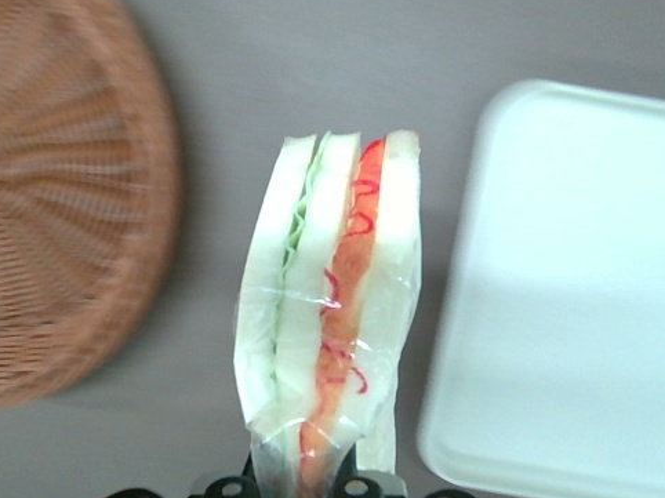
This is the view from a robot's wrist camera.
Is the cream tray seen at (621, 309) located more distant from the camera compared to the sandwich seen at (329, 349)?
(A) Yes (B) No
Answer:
A
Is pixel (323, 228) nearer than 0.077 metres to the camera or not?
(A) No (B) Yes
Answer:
A
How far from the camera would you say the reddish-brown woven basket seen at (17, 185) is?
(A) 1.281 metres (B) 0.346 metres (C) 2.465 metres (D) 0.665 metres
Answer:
B
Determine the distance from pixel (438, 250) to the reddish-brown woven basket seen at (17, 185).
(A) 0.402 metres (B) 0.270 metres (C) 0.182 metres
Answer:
B
